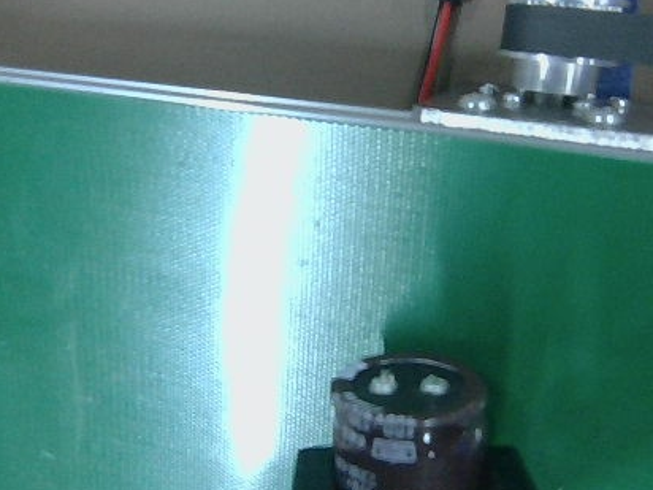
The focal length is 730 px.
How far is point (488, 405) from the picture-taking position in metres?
0.155

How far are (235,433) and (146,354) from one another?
0.029 meters

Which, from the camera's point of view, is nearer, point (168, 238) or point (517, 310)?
point (517, 310)

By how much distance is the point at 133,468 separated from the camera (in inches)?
7.60

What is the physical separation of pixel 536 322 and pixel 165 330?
87 millimetres

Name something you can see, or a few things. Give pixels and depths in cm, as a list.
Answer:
- capacitor (404, 467): 13.8 cm

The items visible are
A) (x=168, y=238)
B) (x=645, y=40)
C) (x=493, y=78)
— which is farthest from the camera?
(x=493, y=78)

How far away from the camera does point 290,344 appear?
0.550ft

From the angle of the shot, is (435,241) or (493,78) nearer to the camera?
(435,241)

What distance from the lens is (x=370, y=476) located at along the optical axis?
14.1cm

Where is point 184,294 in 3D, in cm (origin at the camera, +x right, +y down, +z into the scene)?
(-3.3, 1.1, 17.4)

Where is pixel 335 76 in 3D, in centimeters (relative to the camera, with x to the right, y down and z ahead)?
(0.3, -5.0, 21.7)

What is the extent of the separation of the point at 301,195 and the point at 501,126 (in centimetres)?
4.4

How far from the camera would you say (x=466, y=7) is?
0.652 feet

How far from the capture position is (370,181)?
5.91 inches

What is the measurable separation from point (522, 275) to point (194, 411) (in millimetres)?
87

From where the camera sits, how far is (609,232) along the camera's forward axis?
0.136 metres

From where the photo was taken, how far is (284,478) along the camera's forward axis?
178 millimetres
